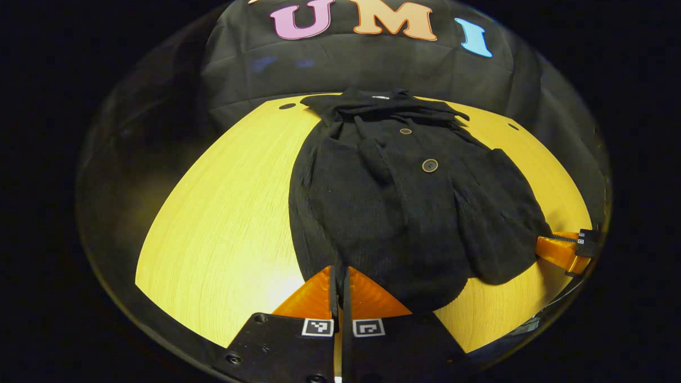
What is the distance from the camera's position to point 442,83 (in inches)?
20.84

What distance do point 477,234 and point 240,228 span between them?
0.777 feet

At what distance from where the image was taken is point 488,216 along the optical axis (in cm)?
12.8

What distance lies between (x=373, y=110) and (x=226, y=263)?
1.115 feet

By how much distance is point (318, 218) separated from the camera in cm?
16.5

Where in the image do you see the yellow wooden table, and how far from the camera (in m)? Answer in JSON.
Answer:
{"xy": [225, 217], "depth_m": 0.175}

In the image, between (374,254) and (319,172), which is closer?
(374,254)

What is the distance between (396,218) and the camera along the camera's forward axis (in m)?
0.154

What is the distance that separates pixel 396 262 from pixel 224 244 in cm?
17.0

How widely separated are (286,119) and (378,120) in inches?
8.53

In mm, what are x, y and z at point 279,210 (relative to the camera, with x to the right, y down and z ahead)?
(-65, 22, 181)

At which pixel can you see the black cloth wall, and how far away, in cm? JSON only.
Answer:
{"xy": [375, 72], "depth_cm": 57.4}

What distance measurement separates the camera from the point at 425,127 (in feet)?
0.942

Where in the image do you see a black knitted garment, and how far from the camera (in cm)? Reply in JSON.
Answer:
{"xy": [410, 217], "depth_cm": 14.5}

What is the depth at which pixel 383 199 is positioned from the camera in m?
0.175

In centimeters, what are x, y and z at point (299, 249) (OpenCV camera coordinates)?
(-3.6, 5.7, 14.4)

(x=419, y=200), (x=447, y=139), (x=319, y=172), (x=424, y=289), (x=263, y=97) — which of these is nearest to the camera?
(x=424, y=289)

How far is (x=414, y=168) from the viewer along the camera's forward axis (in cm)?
19.8

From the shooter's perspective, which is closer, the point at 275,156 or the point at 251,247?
the point at 251,247

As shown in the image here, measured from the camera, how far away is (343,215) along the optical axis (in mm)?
165
